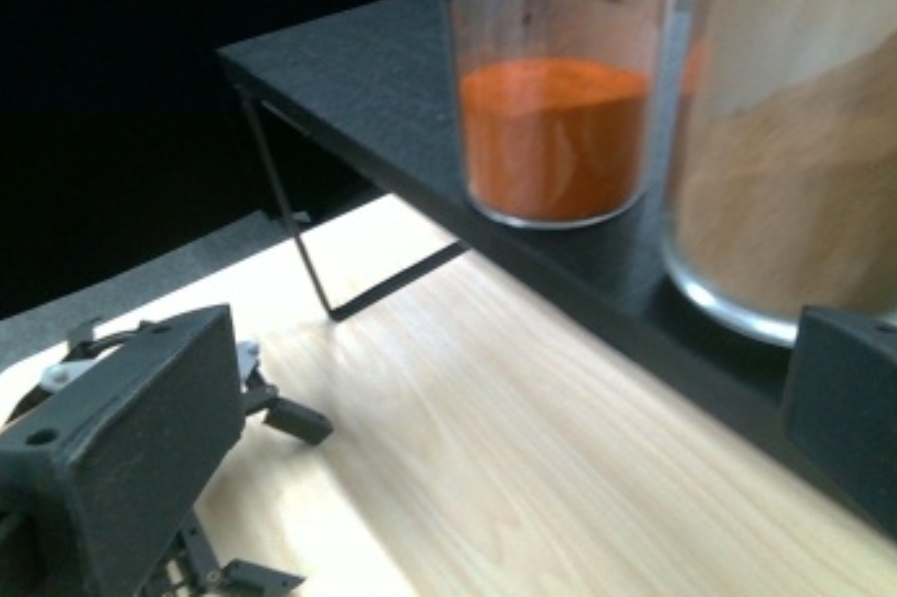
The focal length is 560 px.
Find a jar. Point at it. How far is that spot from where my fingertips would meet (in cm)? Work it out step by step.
Where the fingertips would meet: at (503, 319), depth ~ 11.2 cm
Jar: at (557, 34), depth ~ 13.8 cm
Ahead = object depth - fingertip depth = 13.8 - 11.2 = 2.6 cm
Right of the fingertips ~ 1.5 cm
Down from the fingertips ~ -6.8 cm
Total distance = sqrt(ahead**2 + right**2 + down**2) = sqrt(2.6**2 + 1.5**2 + (-6.8)**2) = 7.4 cm
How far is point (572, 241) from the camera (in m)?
0.161
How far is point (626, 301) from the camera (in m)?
0.142
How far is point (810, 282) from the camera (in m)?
0.120
